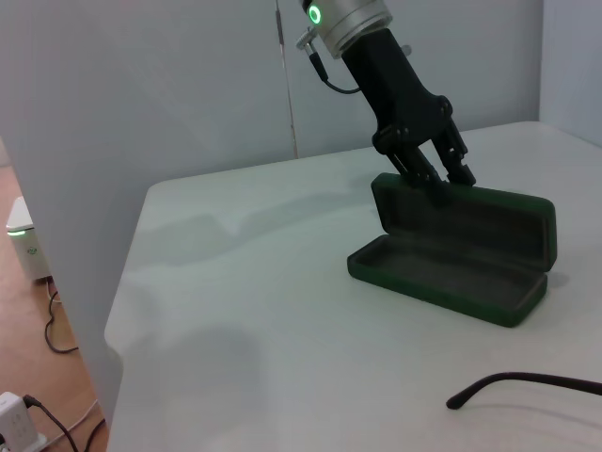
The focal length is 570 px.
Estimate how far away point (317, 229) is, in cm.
61.2
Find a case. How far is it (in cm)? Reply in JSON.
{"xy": [475, 256], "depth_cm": 50.3}
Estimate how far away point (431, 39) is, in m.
0.81
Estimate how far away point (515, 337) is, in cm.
42.2
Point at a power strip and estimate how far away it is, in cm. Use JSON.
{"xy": [17, 428], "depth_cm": 130.2}
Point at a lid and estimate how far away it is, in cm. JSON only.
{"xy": [504, 226], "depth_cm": 47.2}
